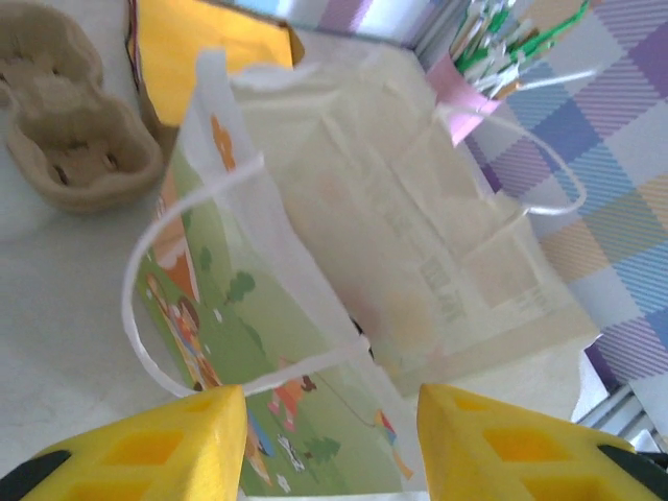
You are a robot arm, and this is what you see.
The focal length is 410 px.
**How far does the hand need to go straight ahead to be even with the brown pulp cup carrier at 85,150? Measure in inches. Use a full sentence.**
Moving straight along its axis, the tool tip reaches the level of the brown pulp cup carrier at 85,150 after 12.4 in.

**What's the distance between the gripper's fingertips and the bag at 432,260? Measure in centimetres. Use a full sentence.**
From the fingertips, the distance to the bag at 432,260 comes to 19.8 cm.

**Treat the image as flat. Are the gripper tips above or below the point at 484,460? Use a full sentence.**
In the image, the gripper tips are above the point at 484,460.

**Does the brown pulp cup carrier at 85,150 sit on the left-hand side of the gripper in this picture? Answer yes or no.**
yes

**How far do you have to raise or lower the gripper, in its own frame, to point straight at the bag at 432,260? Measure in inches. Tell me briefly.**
Move the gripper 2.1 in down.

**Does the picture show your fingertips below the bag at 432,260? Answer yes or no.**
Yes.

